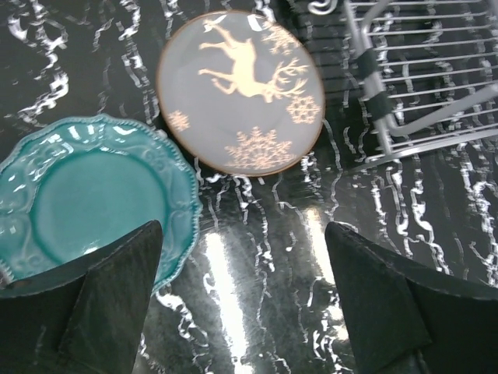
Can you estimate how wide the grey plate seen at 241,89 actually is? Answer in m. 0.209 m
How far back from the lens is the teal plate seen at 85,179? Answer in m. 0.326 m
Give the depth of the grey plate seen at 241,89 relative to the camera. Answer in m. 0.386 m
